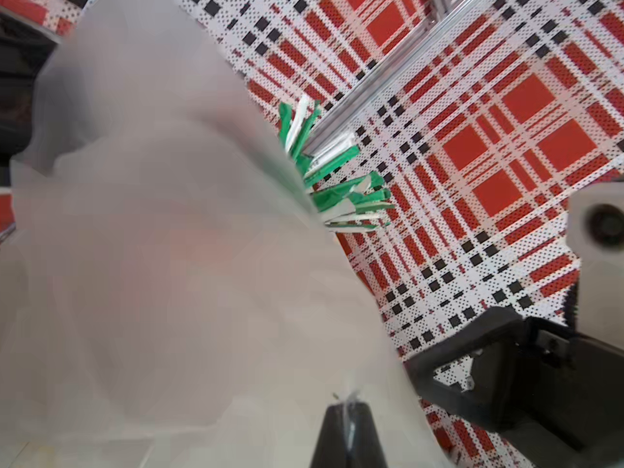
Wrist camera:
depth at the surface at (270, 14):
57 centimetres.
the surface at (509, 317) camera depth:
18 centimetres.
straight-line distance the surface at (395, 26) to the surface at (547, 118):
35 centimetres.
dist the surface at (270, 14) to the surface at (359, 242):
46 centimetres.
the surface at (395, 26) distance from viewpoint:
67 centimetres.
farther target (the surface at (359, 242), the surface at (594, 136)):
The surface at (359, 242).
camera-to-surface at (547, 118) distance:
57 centimetres.
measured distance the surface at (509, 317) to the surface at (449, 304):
51 centimetres.
